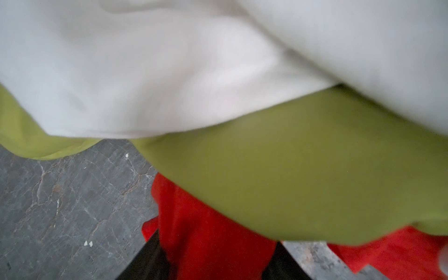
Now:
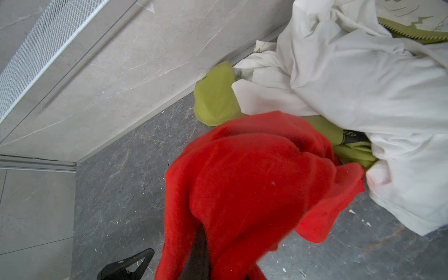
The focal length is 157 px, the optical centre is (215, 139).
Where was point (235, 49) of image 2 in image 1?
out of view
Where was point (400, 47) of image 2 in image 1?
out of view
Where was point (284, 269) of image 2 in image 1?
out of view
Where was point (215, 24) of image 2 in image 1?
out of view
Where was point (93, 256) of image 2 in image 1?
out of view
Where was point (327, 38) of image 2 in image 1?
out of view
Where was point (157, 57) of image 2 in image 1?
out of view
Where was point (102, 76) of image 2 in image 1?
out of view
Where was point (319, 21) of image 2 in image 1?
out of view
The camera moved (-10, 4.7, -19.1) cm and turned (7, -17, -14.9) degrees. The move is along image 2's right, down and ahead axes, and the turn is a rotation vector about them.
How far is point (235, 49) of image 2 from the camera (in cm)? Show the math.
Match in image 1: out of view, so can't triangulate
Depth ≈ 42.1 cm
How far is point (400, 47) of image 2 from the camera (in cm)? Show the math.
Match in image 1: out of view, so can't triangulate
Depth ≈ 19.7 cm
